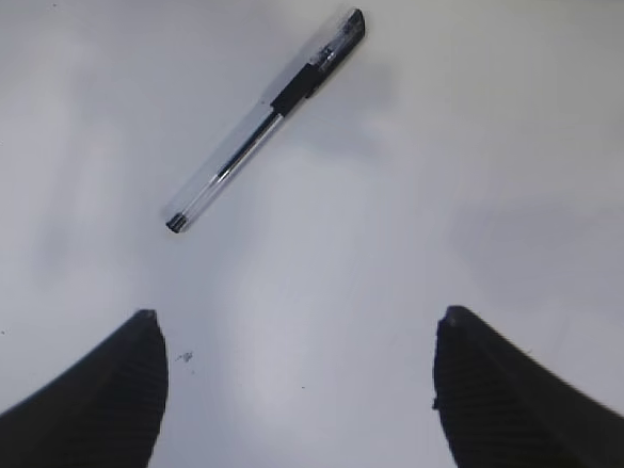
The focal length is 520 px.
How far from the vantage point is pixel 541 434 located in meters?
0.075

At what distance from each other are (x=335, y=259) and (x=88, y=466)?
213 mm

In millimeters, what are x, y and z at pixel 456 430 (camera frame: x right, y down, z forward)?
(29, 40, 109)

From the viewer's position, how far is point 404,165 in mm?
286

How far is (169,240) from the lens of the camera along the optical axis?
0.275 m

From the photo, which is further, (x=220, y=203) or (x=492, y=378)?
(x=220, y=203)

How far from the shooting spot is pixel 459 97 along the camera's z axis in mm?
286

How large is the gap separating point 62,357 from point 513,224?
0.829 feet

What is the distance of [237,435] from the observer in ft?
0.947

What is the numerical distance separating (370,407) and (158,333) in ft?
0.689

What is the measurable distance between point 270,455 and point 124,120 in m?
0.195

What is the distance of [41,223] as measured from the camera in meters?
0.266

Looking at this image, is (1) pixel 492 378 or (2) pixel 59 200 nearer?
(1) pixel 492 378

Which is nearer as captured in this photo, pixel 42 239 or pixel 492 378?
pixel 492 378

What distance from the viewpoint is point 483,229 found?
0.294 metres

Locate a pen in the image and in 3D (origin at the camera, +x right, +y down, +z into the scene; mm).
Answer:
(267,119), at (-23, -60, 270)

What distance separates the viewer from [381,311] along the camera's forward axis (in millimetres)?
292

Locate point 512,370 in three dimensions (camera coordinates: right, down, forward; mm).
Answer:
(34, 23, 90)
